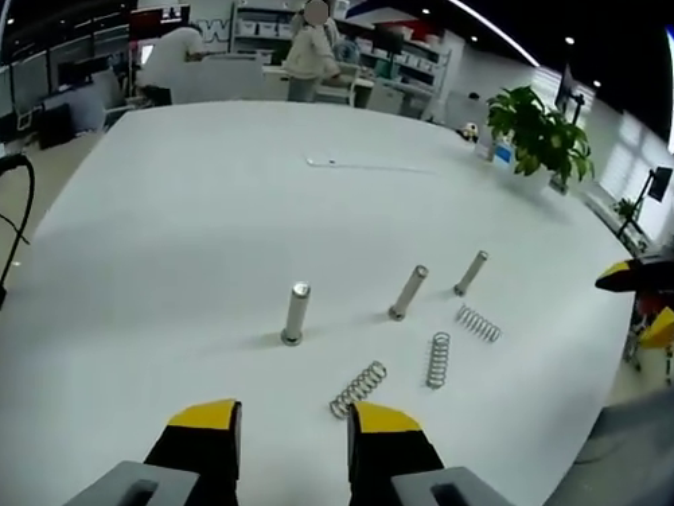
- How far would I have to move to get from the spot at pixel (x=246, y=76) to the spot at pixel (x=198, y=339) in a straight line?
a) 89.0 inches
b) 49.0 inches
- b)
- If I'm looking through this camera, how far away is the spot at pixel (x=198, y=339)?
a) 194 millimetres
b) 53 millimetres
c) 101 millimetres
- a)
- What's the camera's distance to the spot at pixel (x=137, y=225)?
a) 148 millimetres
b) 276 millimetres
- b)
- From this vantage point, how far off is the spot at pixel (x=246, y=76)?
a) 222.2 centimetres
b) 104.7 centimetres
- b)
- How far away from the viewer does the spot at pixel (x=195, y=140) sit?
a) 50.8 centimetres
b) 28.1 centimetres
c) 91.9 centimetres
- a)
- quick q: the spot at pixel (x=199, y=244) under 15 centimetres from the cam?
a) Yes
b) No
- b)
